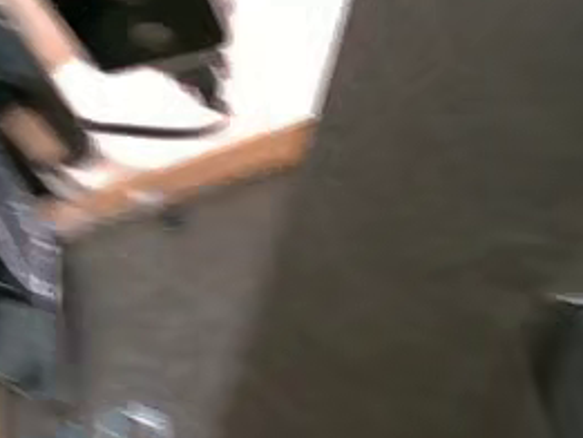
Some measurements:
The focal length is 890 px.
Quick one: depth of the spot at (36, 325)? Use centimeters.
16.2 cm

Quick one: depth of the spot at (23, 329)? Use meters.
0.162 m

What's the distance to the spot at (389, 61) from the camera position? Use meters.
0.127 m

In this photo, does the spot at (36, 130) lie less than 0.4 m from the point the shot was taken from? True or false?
true

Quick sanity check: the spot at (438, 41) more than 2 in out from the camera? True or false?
true

